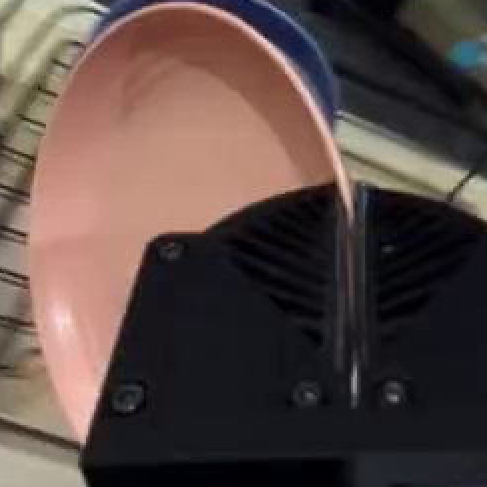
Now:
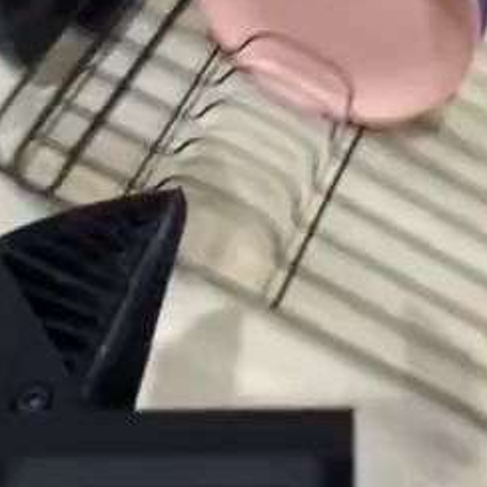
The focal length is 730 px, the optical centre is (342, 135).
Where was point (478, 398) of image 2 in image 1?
out of view
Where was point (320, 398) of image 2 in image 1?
out of view
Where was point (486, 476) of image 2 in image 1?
out of view
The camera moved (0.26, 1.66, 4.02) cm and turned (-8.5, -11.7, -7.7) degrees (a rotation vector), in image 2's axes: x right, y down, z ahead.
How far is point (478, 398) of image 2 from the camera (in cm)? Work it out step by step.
In image 1: out of view, so can't triangulate
Depth ≈ 45.9 cm
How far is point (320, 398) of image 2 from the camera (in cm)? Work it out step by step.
In image 1: out of view, so can't triangulate
Depth ≈ 43.6 cm
